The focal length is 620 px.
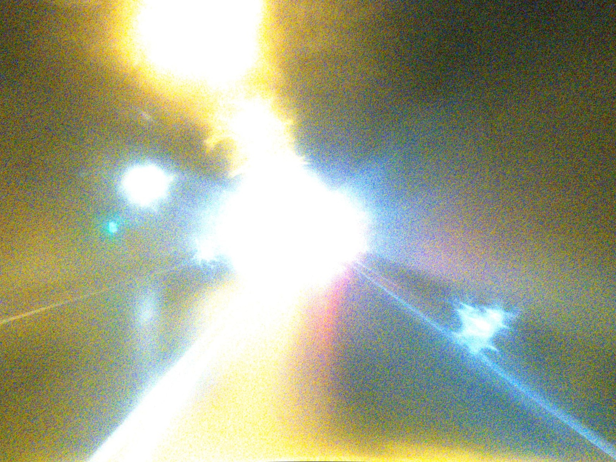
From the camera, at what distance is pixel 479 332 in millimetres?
8671

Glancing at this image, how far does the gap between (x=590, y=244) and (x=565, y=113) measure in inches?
77.0

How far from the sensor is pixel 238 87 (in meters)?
15.9

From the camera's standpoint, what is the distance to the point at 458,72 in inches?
524

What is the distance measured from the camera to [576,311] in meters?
8.64

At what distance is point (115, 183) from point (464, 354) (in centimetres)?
1666

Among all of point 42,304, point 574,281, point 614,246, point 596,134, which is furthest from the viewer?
point 42,304

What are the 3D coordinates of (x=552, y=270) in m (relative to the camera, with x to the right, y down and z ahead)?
(3.80, 0.58, 9.62)

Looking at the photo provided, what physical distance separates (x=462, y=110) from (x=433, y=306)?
4459mm

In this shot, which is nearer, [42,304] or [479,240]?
[42,304]

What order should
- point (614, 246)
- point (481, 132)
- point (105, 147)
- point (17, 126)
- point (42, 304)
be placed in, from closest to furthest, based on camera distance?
point (614, 246) < point (42, 304) < point (481, 132) < point (17, 126) < point (105, 147)

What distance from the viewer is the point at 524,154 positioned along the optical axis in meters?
11.1

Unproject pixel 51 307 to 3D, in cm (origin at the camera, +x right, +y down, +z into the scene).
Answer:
(-483, 138, 1178)

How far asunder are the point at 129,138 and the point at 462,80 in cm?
1269

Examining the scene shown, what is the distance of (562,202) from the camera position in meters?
9.64

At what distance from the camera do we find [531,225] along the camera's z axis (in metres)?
10.7

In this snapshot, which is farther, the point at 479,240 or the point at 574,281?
the point at 479,240

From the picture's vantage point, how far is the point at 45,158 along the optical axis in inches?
615

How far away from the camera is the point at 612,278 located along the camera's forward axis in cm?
778

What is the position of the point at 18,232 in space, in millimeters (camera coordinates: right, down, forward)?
(-6689, 41, 14445)

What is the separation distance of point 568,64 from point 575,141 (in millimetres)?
1107

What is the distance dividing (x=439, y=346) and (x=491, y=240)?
5.52 meters
